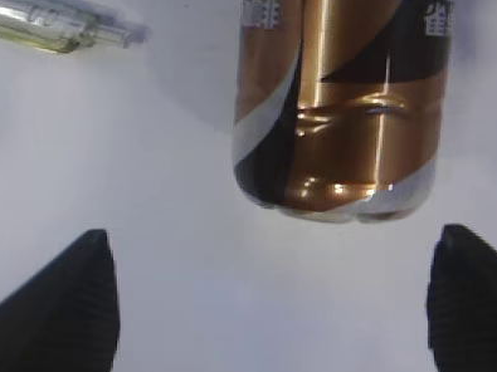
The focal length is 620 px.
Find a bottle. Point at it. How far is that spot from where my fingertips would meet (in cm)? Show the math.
Where the fingertips would meet: pixel (270, 244), depth ≈ 12.1 cm
Bottle: pixel (347, 19), depth ≈ 14.7 cm
Forward = object depth - fingertip depth = 14.7 - 12.1 = 2.6 cm
Right of the fingertips ≈ 1.8 cm
Down from the fingertips ≈ -4.8 cm
Straight-line distance = sqrt(forward^2 + right^2 + down^2) = sqrt(2.6^2 + 1.8^2 + (-4.8)^2) = 5.7 cm
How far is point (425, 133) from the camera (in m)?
0.158
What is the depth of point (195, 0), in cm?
20.2
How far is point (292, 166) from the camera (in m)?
0.155
